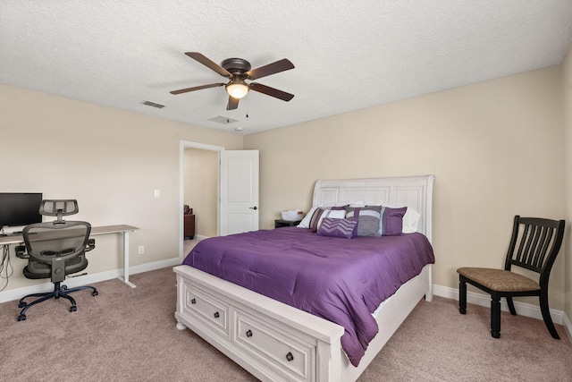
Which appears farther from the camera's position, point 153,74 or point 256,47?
point 153,74

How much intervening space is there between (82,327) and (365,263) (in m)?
2.64

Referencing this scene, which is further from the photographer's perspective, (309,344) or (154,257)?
(154,257)

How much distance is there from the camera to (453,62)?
2.52 meters

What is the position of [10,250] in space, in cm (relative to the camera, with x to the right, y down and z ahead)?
(-326, 70, 313)

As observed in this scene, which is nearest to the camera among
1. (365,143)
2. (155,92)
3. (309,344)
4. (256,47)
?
(309,344)

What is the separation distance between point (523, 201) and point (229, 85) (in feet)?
10.4

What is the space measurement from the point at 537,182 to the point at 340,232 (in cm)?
202

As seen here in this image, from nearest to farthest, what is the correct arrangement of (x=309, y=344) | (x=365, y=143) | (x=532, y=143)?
(x=309, y=344) → (x=532, y=143) → (x=365, y=143)

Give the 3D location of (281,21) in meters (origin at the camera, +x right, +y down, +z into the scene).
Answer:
(-0.03, -1.23, 1.92)

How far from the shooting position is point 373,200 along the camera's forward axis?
3658 millimetres

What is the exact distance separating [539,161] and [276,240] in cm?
275

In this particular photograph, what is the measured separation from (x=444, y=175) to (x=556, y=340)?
5.86ft

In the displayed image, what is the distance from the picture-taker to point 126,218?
13.3 feet

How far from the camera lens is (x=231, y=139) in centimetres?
554

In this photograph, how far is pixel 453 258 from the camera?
3.15 meters

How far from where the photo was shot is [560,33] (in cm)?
208

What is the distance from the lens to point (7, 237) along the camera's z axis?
9.18 ft

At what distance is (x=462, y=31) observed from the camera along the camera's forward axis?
204cm

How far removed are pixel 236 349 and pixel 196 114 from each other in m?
3.43

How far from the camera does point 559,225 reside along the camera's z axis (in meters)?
2.29

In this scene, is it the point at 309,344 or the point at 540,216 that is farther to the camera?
the point at 540,216

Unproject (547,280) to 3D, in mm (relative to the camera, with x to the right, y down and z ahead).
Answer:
(2212, 756, 2238)
